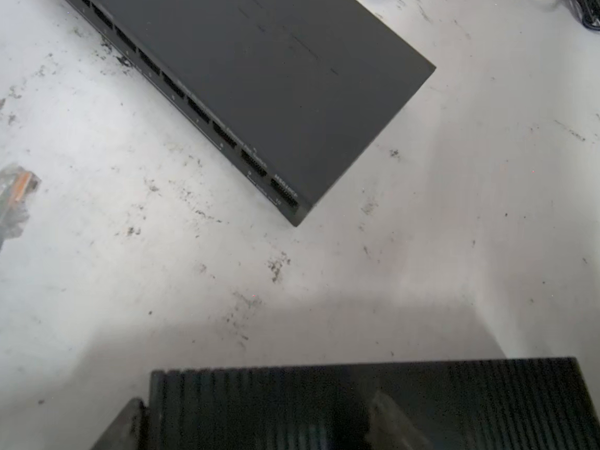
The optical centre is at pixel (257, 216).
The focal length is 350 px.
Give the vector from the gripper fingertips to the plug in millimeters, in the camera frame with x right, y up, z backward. -79, 57, -21
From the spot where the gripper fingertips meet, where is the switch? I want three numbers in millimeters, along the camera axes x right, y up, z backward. -9, 124, -53
